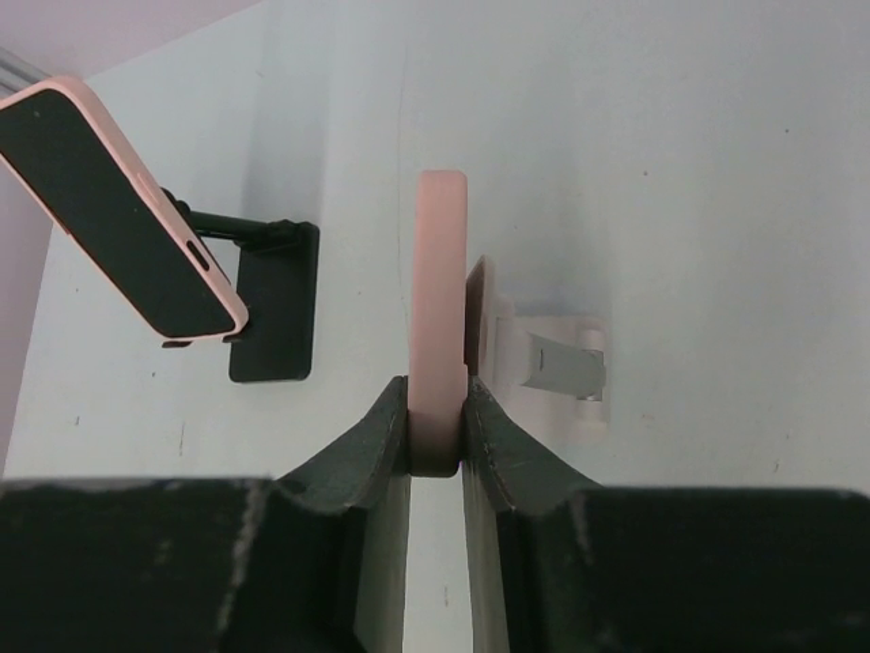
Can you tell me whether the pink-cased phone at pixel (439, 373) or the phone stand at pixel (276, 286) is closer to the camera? The closer one is the pink-cased phone.
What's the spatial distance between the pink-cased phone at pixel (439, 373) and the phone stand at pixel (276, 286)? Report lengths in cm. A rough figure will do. approx 29 centimetres
